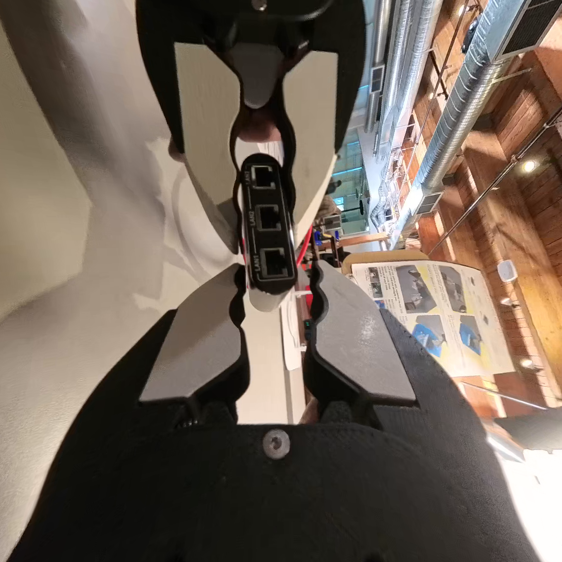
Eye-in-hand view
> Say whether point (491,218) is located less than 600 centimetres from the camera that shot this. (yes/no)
yes
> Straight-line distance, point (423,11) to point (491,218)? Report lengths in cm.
335.0
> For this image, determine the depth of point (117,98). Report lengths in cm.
16.0
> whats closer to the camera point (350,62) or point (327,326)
point (327,326)
